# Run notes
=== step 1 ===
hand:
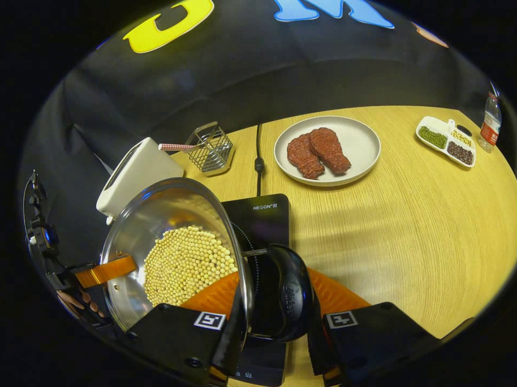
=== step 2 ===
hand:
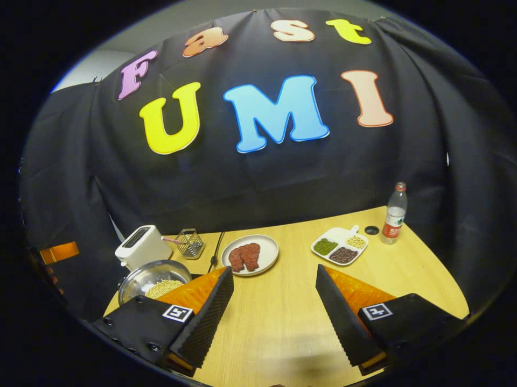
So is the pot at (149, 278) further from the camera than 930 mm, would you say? no
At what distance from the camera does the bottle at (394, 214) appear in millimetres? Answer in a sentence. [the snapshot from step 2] The estimated depth of the bottle at (394, 214) from the camera is 382 mm.
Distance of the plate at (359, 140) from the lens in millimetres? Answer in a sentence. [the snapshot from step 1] The estimated depth of the plate at (359, 140) from the camera is 295 mm.
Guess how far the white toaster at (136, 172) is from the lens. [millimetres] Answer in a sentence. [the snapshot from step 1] The distance from the camera to the white toaster at (136, 172) comes out to 294 mm.
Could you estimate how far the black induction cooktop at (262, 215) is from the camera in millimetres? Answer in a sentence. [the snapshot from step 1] The black induction cooktop at (262, 215) sits 222 mm from the camera.
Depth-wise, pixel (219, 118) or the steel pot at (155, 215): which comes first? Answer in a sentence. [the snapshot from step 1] When pixel (219, 118) and the steel pot at (155, 215) are compared by distance to the camera, the closer is the steel pot at (155, 215).
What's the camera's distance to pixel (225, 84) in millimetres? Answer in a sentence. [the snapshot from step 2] Looking through the camera, pixel (225, 84) is about 530 mm away.
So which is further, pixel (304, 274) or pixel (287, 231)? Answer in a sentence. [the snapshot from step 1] As for pixel (304, 274) and pixel (287, 231), the farther away is pixel (287, 231).
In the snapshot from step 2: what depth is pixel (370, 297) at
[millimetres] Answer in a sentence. Pixel (370, 297) has a depth from the camera of 72 mm.
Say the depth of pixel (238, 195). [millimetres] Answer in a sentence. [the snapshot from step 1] Pixel (238, 195) appears at a camera distance of 333 mm.
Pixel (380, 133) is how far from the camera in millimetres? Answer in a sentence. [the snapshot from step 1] As far as I can tell, pixel (380, 133) is 296 mm from the camera.
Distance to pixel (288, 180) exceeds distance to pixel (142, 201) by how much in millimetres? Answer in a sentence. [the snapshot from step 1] The range offset of pixel (288, 180) beyond pixel (142, 201) is 102 mm.
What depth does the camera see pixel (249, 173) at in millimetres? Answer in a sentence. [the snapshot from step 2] Along the camera's viewing axis, pixel (249, 173) is 667 mm out.
